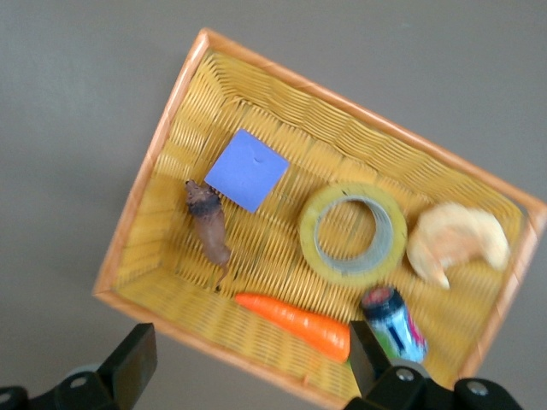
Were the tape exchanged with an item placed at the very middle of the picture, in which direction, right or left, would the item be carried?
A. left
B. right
B. right
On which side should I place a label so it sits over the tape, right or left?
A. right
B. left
A. right
